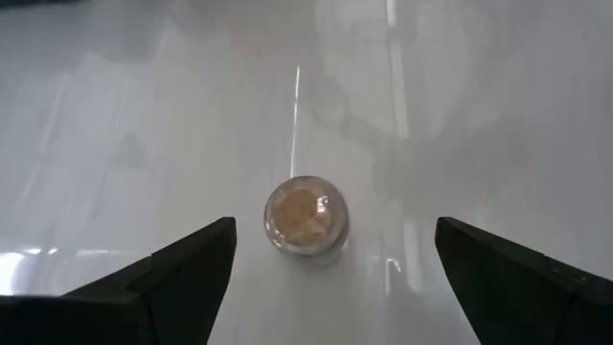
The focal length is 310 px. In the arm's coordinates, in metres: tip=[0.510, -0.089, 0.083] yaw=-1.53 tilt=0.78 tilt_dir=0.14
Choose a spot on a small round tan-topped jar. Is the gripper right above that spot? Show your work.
Small round tan-topped jar: pixel (305, 212)
Spot straight below the gripper: (341, 263)
Gap right in the picture ≈ -0.014 m
Gap up in the picture ≈ 0.013 m
Picture right, in the arm's axes = (cos(yaw), sin(yaw)) = (cos(-1.53), sin(-1.53)) = (0.041, -0.999)
Picture up, in the arm's axes = (-sin(yaw), cos(yaw)) = (0.999, 0.041)
Move = gap right × picture right + gap up × picture up = -0.014 × (0.041, -0.999) + 0.013 × (0.999, 0.041) = (0.012, 0.015) m
Goal = tip + move = (0.510, -0.089) + (0.012, 0.015) = (0.522, -0.074) m
Length of the move = √(0.012² + 0.015²) = 0.019 m
Lined up (within 0.02 m)? 0.019 < 0.02, so yes
